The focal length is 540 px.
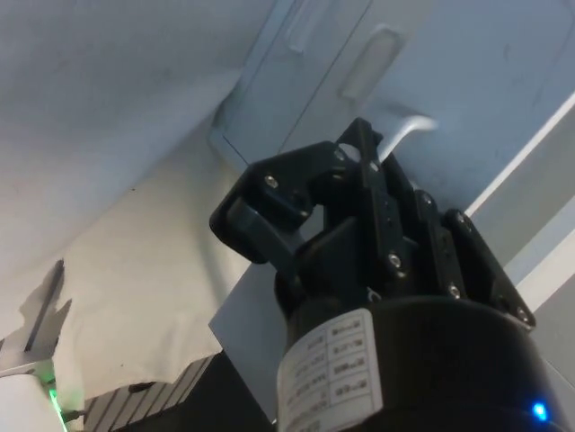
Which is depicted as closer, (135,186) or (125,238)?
(135,186)

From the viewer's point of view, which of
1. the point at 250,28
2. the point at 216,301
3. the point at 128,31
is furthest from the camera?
the point at 216,301

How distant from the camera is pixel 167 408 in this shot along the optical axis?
115.2 centimetres

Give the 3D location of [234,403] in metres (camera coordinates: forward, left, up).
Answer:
(1.186, 0.117, -0.384)

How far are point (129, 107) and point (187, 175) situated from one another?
13.5 centimetres

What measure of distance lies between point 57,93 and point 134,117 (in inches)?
3.09

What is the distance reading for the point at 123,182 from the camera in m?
0.557

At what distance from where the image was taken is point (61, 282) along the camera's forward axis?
0.624 metres

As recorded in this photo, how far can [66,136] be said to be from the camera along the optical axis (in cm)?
49.5

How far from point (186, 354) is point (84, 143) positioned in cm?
56.4

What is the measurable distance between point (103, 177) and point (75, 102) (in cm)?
9.1

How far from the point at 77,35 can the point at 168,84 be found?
0.103 metres

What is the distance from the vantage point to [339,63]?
49.4 centimetres

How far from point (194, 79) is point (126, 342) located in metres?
0.463

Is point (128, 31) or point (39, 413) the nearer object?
point (128, 31)

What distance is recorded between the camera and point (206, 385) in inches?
46.19

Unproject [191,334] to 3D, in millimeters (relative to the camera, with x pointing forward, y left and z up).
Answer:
(944, 168, -187)

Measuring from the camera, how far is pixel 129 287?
0.732m

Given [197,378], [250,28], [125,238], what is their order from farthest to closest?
[197,378], [125,238], [250,28]

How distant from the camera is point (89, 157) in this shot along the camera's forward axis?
0.523m

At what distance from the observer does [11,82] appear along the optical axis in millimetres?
428

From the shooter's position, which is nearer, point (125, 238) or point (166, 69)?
point (166, 69)

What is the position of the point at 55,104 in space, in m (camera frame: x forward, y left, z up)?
(0.465, 0.198, 0.102)
